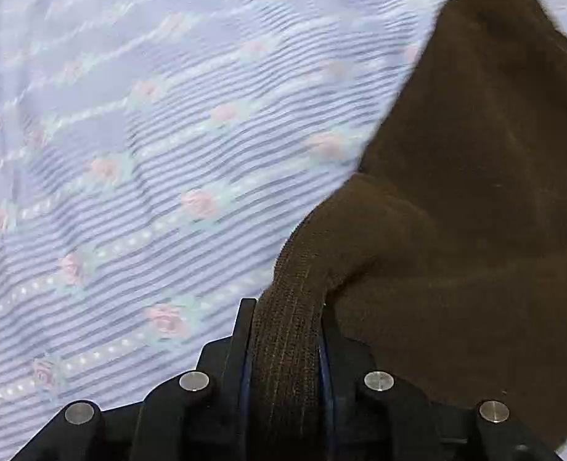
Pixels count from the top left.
**does the camera sit more than 400mm from the point at (464, 220)**
no

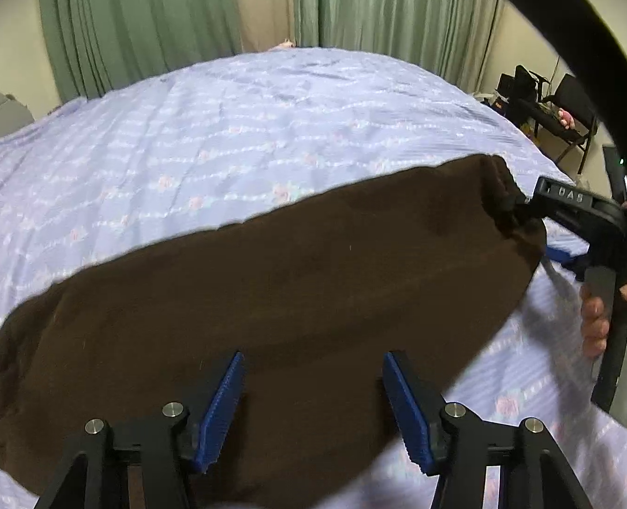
**does the camera sit more than 4000mm from the point at (206, 46)**
no

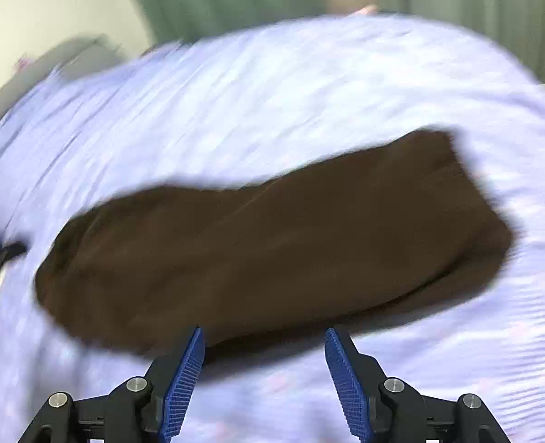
**does the camera sit more than 2600mm from the point at (97, 62)**
no

